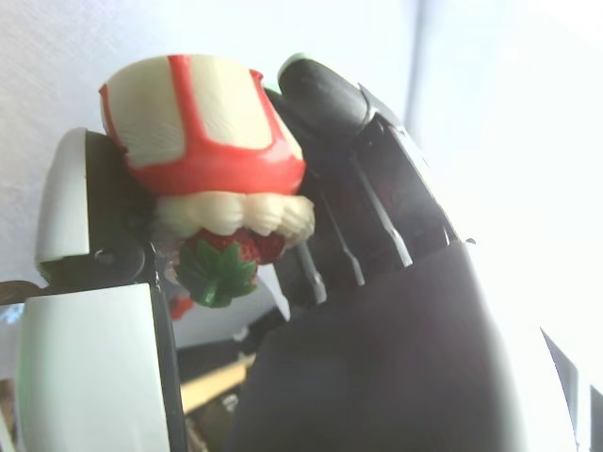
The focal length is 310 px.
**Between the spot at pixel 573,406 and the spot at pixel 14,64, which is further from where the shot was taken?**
The spot at pixel 573,406.

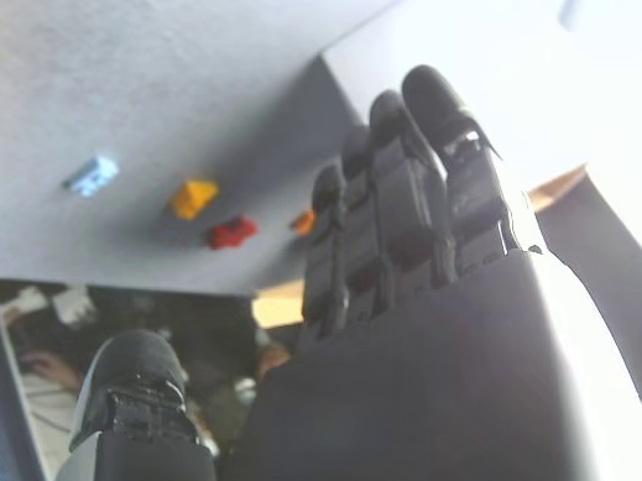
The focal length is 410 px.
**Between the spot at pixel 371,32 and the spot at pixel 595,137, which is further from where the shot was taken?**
The spot at pixel 371,32.

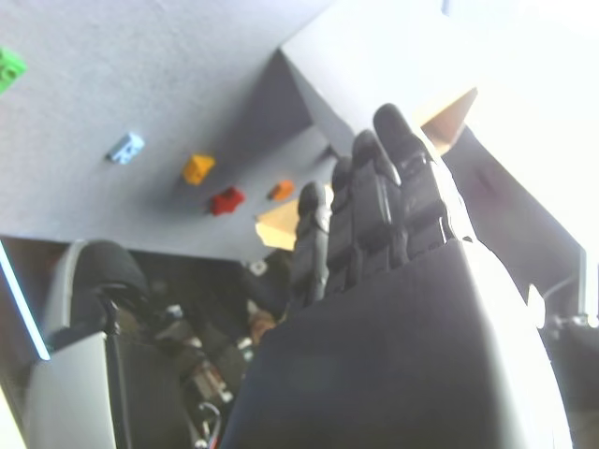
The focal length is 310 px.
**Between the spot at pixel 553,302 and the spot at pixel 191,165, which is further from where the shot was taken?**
The spot at pixel 553,302.

